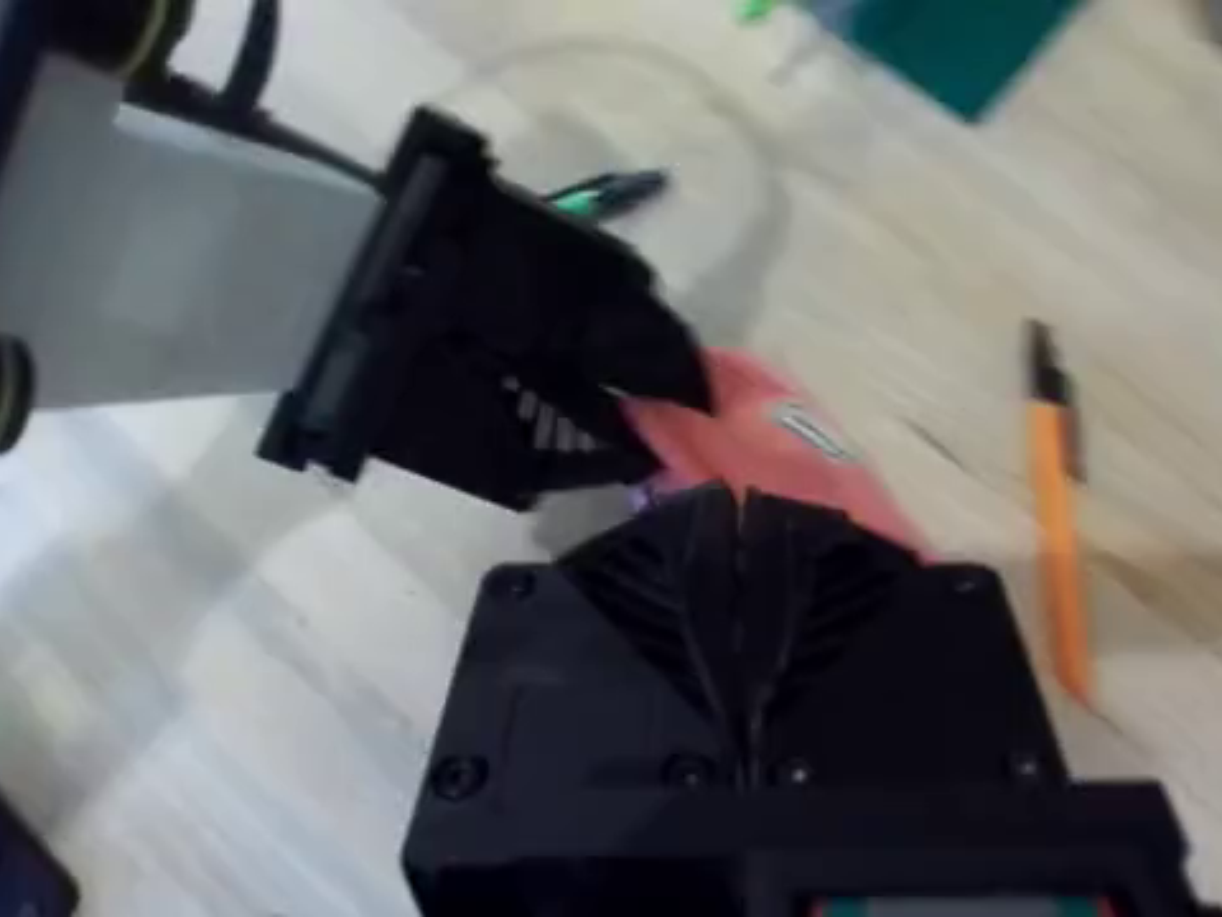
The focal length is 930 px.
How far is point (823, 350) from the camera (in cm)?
38.4
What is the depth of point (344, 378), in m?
0.241
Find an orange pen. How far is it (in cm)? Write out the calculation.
Pixel: (1057, 513)
Edge pixels: (1047, 326), (1069, 692)
Span in pixels = √((1069 - 1047)² + (692 - 326)²) = 367 px
True span ≈ 14.1 cm
Distance = focal length · true span / span in pixels = 930 · 14.1 / 367 = 35.7 cm
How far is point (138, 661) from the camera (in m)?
0.413
